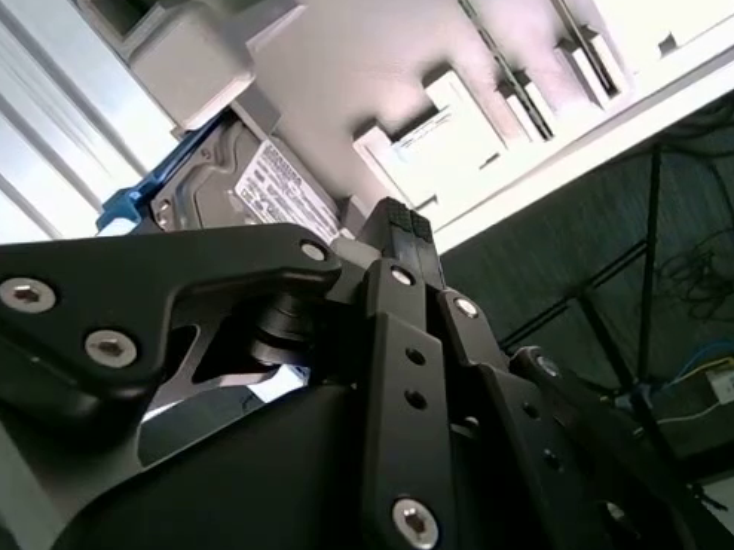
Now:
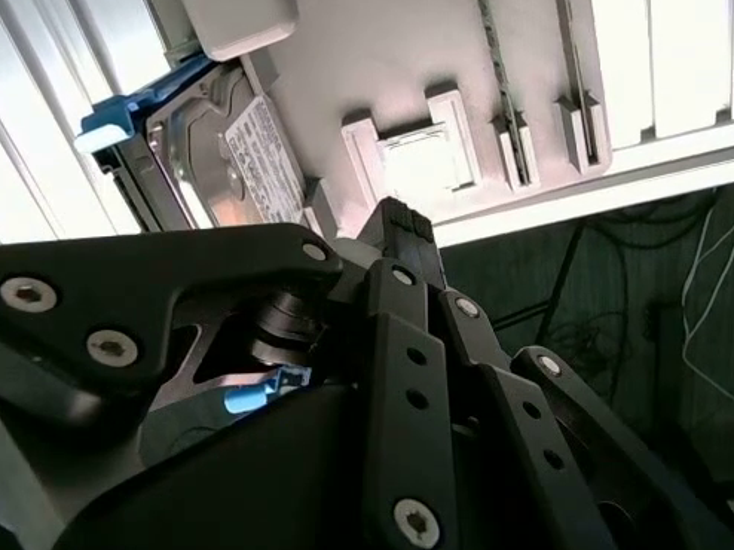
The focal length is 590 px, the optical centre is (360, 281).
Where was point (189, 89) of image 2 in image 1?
[191, 160]
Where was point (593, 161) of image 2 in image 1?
[613, 92]
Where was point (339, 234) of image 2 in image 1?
hidden
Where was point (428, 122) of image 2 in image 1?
[434, 111]
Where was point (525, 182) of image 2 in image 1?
[547, 137]
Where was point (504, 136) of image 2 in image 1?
[511, 99]
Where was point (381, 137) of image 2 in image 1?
[393, 140]
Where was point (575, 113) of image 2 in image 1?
[577, 52]
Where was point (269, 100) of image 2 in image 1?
[278, 140]
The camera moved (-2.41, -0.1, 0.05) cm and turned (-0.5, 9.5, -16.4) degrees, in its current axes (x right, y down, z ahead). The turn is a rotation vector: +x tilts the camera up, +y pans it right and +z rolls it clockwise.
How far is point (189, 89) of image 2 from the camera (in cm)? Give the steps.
Match in image 1: (191, 160)
Lens distortion: small
With the camera's turn undone = (191, 160) rotated by (0.5, -9.5, 16.4) degrees = (125, 87)
Shift in x = 125 - 189 = -64 px
Pixels from centre = 125 - 360 = -235 px
Depth = (focal length · move right - pixels from centre · move ahead) / shift = (590 · (-2.41) - (-235) · 0.05) / (-64) = (-1421.9 - (-11.75)) / (-64) = -1410.15 / (-64) = 22.0 cm
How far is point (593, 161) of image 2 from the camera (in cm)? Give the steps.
Match in image 1: (613, 92)
Lens distortion: small
With the camera's turn undone = (613, 92) rotated by (0.5, -9.5, 16.4) degrees = (546, 159)
Shift in x = 546 - 593 = -47 px
Pixels from centre = 546 - 360 = 186 px
Depth = (focal length · move right - pixels from centre · move ahead) / shift = (590 · (-2.41) - 186 · 0.05) / (-47) = (-1421.9 - 9.3) / (-47) = -1431.2 / (-47) = 30.5 cm
